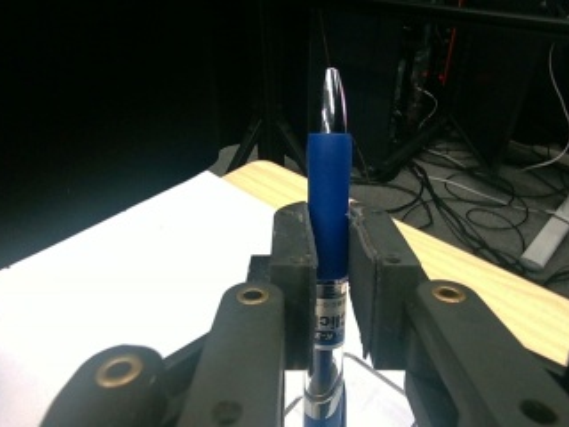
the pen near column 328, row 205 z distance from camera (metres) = 0.101
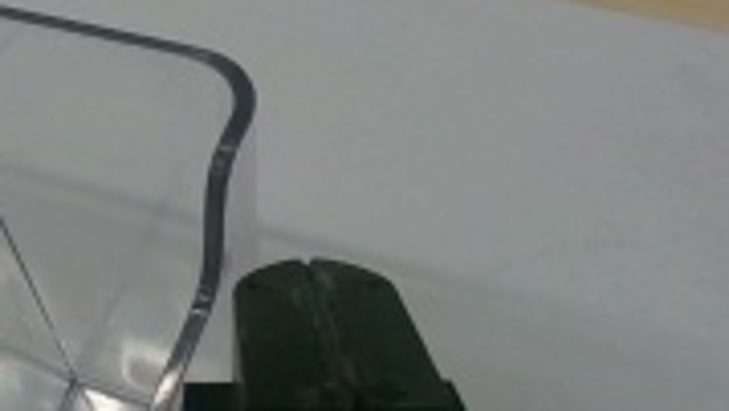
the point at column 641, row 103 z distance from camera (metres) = 0.234
